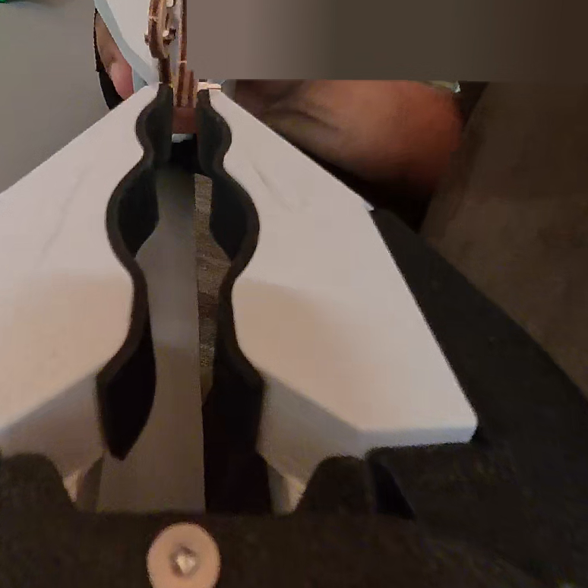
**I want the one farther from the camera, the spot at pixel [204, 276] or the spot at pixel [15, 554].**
Between the spot at pixel [204, 276] and the spot at pixel [15, 554], the greater distance from the camera belongs to the spot at pixel [204, 276].

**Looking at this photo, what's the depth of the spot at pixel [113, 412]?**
Relative to the camera, the spot at pixel [113, 412] sits at a depth of 2.9 inches.

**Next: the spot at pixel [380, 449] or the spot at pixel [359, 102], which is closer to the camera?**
Between the spot at pixel [380, 449] and the spot at pixel [359, 102], the lens is nearest to the spot at pixel [380, 449].

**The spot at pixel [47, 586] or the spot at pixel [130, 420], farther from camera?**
Between the spot at pixel [130, 420] and the spot at pixel [47, 586], the one that lies farther from the camera is the spot at pixel [130, 420].

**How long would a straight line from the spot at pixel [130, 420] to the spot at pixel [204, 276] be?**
Going straight from the spot at pixel [130, 420] to the spot at pixel [204, 276] covers 8.9 inches.

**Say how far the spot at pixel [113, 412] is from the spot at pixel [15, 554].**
Straight-line distance, the spot at pixel [113, 412] to the spot at pixel [15, 554]: 0.8 inches.

